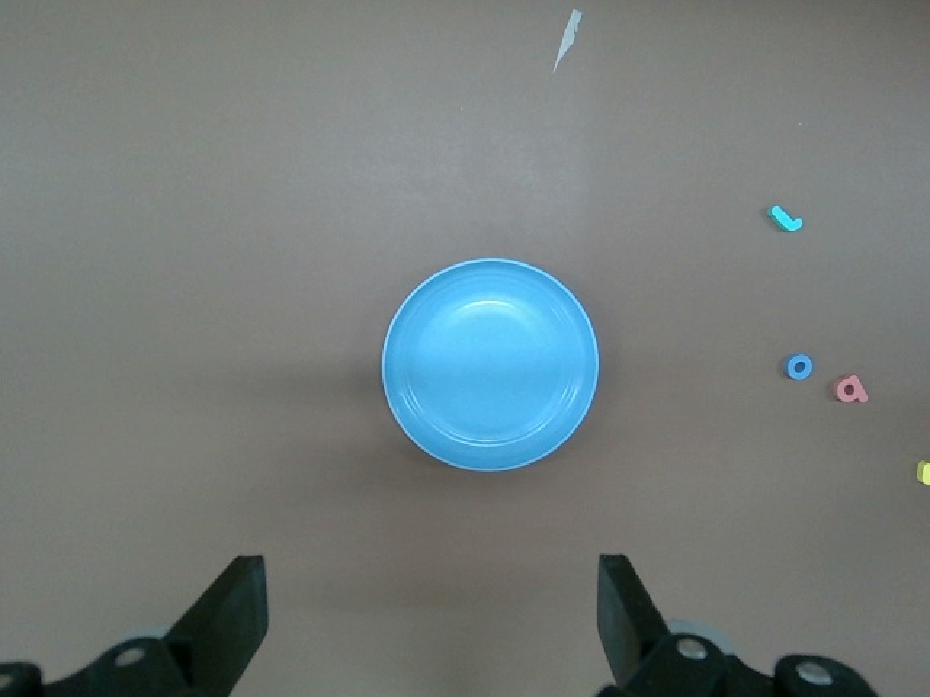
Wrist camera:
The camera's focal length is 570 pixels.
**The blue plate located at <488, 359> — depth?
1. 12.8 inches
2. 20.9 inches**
2.

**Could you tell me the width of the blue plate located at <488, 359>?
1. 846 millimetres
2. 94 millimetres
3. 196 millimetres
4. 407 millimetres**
3.

